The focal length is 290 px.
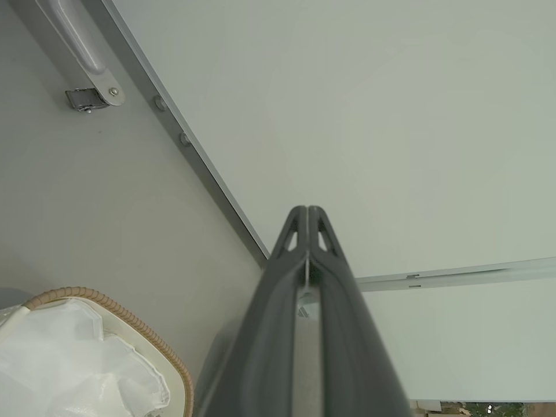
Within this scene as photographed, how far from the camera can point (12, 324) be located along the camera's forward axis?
26.5cm

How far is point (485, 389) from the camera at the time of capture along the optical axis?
3.795 feet

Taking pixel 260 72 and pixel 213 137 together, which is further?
pixel 213 137

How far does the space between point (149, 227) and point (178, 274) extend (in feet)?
0.415

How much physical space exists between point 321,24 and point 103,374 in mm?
635

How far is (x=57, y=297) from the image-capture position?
307 mm

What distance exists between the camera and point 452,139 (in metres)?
0.520

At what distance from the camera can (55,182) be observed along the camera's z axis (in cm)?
45.8

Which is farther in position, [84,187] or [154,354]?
[84,187]

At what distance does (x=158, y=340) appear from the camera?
1.324 ft

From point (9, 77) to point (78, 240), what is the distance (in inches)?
10.27

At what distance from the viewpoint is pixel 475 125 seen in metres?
0.493

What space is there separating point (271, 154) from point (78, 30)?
15.31 inches

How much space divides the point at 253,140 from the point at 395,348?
95.3 centimetres

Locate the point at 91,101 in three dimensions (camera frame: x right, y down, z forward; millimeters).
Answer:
(-307, -177, 476)

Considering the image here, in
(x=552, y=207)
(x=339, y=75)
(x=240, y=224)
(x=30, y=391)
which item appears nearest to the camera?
(x=30, y=391)

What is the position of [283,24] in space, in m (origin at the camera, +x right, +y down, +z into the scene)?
(0.010, -0.312, 0.465)

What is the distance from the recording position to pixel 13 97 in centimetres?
41.9

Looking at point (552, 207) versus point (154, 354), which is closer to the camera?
point (154, 354)

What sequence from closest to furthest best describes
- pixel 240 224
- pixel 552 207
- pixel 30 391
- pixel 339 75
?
pixel 30 391, pixel 339 75, pixel 552 207, pixel 240 224

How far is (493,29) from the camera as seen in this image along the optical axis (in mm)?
391

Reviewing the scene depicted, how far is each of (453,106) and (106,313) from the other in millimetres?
628

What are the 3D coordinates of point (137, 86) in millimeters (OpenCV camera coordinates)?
(-309, -272, 633)
